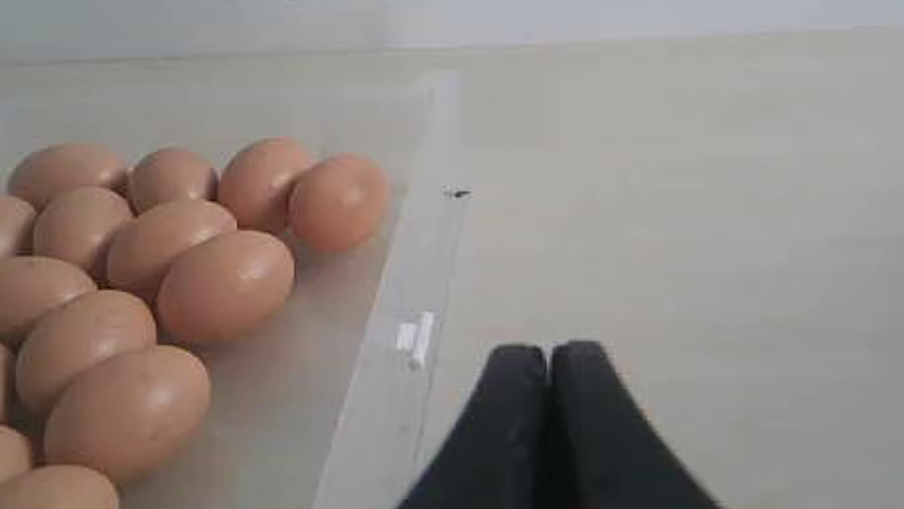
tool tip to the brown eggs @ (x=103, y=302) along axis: 234 millimeters
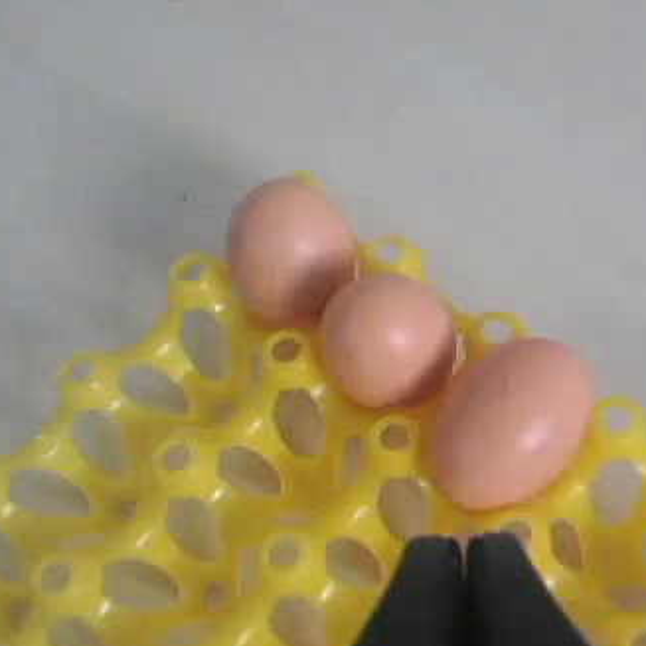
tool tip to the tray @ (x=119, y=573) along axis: 161 millimeters
